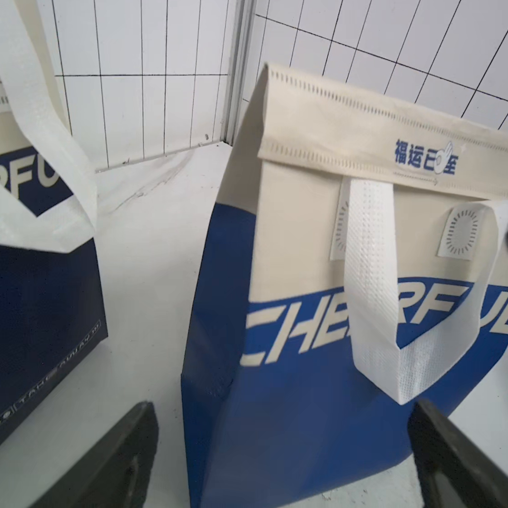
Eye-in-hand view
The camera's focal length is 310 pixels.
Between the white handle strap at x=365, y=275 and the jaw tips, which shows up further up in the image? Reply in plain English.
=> The white handle strap at x=365, y=275 is further up in the image.
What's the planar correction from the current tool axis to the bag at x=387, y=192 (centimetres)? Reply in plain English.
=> The in-plane displacement from the gripper axis to the bag at x=387, y=192 amounts to 4.9 centimetres right and 4.7 centimetres up.
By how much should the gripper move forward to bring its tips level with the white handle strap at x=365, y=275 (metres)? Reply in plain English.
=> Projected onto the approach axis, the distance from the fingertips to the white handle strap at x=365, y=275 comes to 0.045 metres.
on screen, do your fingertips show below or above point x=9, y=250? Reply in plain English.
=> The fingertips appear below point x=9, y=250 in the image.
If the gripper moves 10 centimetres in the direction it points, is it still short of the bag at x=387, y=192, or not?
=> nope
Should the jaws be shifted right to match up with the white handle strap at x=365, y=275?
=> yep
